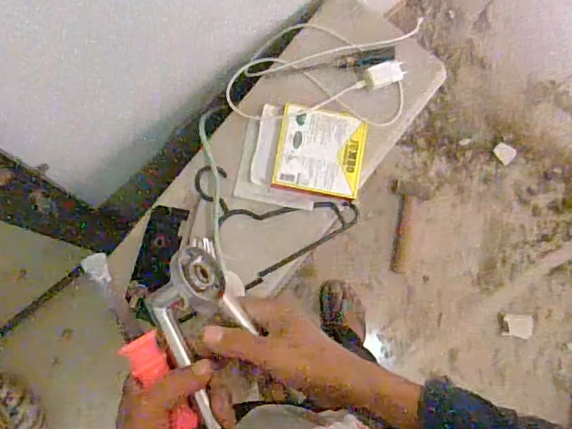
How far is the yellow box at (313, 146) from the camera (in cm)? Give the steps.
Edges: (276, 145), (363, 160)
Real span ≈ 14.1 cm
Span in the image = √((363 − 276)² + (160 − 145)²) = 88 px
Focal length ≈ 510 px
Distance from the camera = focal length × real span / span in the image = 510 × 14.1 / 88 = 81.7 cm
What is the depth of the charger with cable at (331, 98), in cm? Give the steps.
Edges: (224, 90), (402, 90)
Real span ≈ 29.8 cm
Span in the image = 402 − 224 = 178 px
Distance from the camera = focal length × real span / span in the image = 510 × 29.8 / 178 = 85.4 cm
